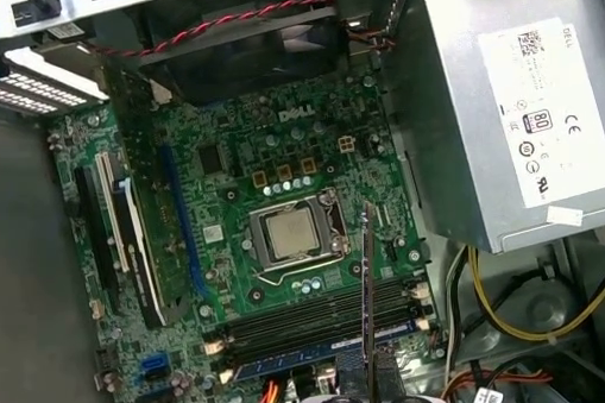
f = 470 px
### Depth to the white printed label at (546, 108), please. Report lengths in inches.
Approx. 8.1 inches

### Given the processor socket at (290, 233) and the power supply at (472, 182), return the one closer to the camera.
The power supply

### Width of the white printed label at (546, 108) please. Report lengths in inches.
Approx. 1.7 inches

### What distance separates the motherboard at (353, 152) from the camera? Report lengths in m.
Approx. 0.346 meters

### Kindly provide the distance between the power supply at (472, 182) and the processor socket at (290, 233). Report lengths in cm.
Approx. 16.6 centimeters

